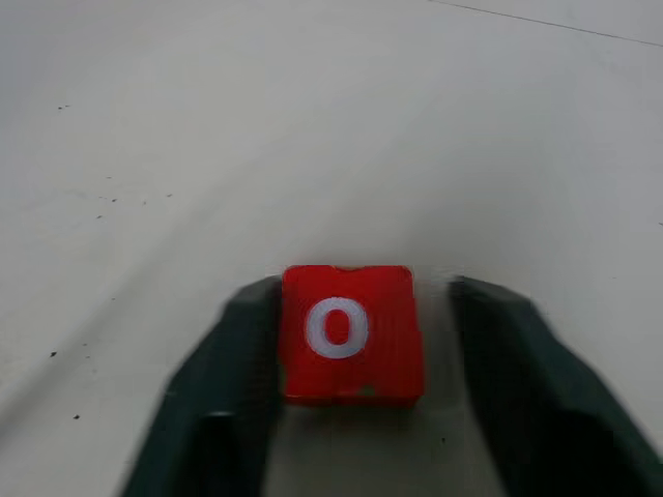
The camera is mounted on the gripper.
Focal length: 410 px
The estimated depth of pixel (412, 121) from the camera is 0.130 m.
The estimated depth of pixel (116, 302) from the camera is 0.097 m.
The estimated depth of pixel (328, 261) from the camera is 0.104 m.
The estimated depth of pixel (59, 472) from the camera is 0.078 m.
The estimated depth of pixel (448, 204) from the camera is 0.112 m.
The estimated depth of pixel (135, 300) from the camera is 0.097 m.
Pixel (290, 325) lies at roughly 0.092 m from the camera.
